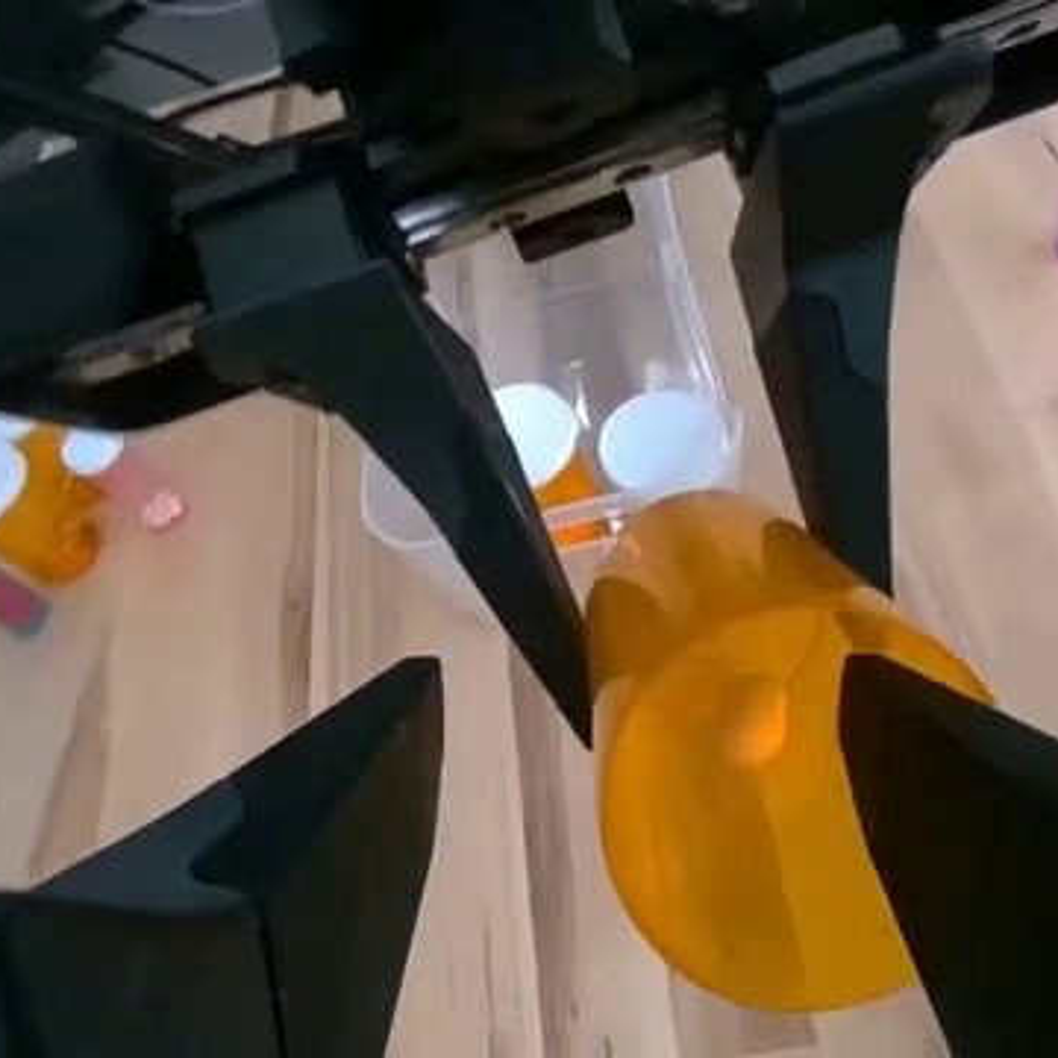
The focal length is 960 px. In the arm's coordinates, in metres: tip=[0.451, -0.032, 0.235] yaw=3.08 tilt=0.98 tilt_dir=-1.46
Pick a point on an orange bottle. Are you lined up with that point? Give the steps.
Orange bottle: pixel (739, 812)
Going straight down, the gripper lands at: (657, 689)
Error right in the image ≈ 0.007 m
Error up in the image ≈ -0.012 m
Image right, in the arm's axes = (cos(yaw), sin(yaw)) = (cos(3.08), sin(3.08)) = (-0.998, 0.062)
Image up, in the arm's axes = (-sin(yaw), cos(yaw)) = (-0.062, -0.998)
Move = error right · image right + error up · image up = 0.007 · (-0.998, 0.062) + (-0.012) · (-0.062, -0.998) = (-0.006, 0.012) m
New position = tip + move = (0.451, -0.032) + (-0.006, 0.012) = (0.445, -0.020) m
Length of the move = √((-0.006)² + 0.012²) = 0.013 m
Lined up (within 0.02 m)? 0.013 < 0.02, so yes
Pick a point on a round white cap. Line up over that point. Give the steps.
Round white cap: pixel (536, 412)
Going straight down, the gripper lands at: (657, 689)
Error right in the image ≈ -0.064 m
Error up in the image ≈ 0.192 m
Image right, in the arm's axes = (cos(yaw), sin(yaw)) = (cos(3.08), sin(3.08)) = (-0.998, 0.062)
Image up, in the arm's axes = (-sin(yaw), cos(yaw)) = (-0.062, -0.998)
Move = error right · image right + error up · image up = -0.064 · (-0.998, 0.062) + 0.192 · (-0.062, -0.998) = (0.052, -0.196) m
New position = tip + move = (0.451, -0.032) + (0.052, -0.196) = (0.503, -0.228) m
Length of the move = √(0.052² + (-0.196)²) = 0.203 m
Lined up to begin with (within 0.02 m)? 0.203 ≥ 0.02, so no
